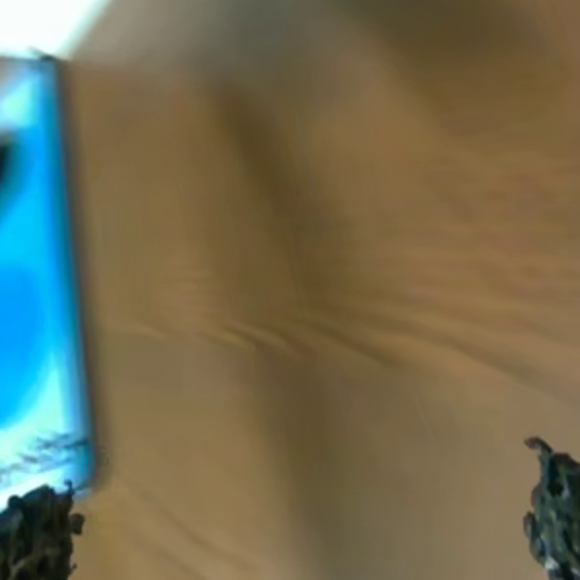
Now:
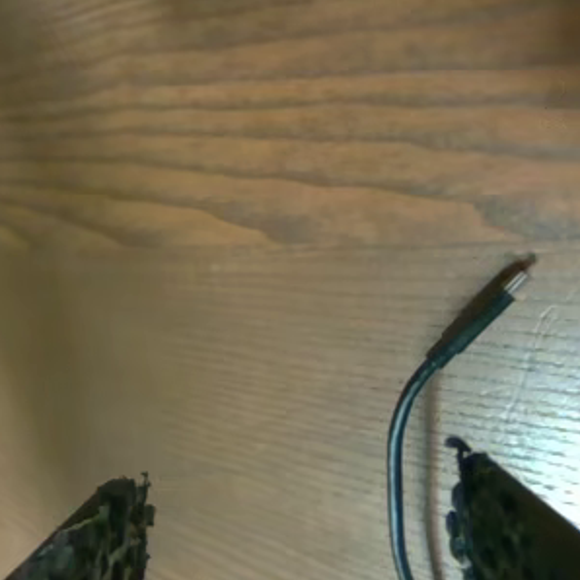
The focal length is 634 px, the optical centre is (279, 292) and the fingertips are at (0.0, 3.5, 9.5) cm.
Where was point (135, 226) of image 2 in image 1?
[394, 352]
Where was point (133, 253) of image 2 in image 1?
[392, 372]
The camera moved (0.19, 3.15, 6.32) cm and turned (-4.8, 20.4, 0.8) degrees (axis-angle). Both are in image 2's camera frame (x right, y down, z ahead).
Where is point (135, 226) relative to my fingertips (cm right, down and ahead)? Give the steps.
In image 1: (394, 352)
Lens distortion: small
With the camera's turn undone = (394, 352) rotated by (4.8, -20.4, -0.8) degrees = (166, 298)
Parallax in y = 298 - 226 = 72 px
Pixels from centre = 298 - 292 = 6 px
Depth = (focal length * move down - pixels from centre * move ahead) / parallax = (634 * 3.15 - 6 * 6.32) / 72 = (1997.1 - 37.92) / 72 = 1959.18 / 72 = 27.2 cm
Right of the camera = (x - centre x) * depth / focal length = (135 - 279) * 27.2 / 634 = -6.2 cm
Down from the camera = (y - centre y) * depth / focal length = (226 - 292) * 27.2 / 634 = -2.8 cm
From the fingertips = (right, down, depth) - fingertips = (-6.2, -2.8, 27.2) - (0.0, 3.5, 9.5) = (-6.2, -6.3, 17.7) cm
Is that point where the fingertips would close? no
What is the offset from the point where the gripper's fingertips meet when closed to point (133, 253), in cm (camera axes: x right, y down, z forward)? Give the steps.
In image 1: (392, 372)
Lens distortion: small
With the camera's turn undone = (392, 372) rotated by (4.8, -20.4, -0.8) degrees = (164, 318)
Parallax in y = 318 - 253 = 65 px
Pixels from centre = 318 - 292 = 26 px
Depth = (focal length * move down - pixels from centre * move ahead) / parallax = (634 * 3.15 - 26 * 6.32) / 65 = (1997.1 - 164.32) / 65 = 1832.78 / 65 = 28.2 cm
Right of the camera = (x - centre x) * depth / focal length = (133 - 279) * 28.2 / 634 = -6.5 cm
Down from the camera = (y - centre y) * depth / focal length = (253 - 292) * 28.2 / 634 = -1.7 cm
From the fingertips = (right, down, depth) - fingertips = (-6.5, -1.7, 28.2) - (0.0, 3.5, 9.5) = (-6.5, -5.2, 18.7) cm
Is that point where the fingertips would close? no
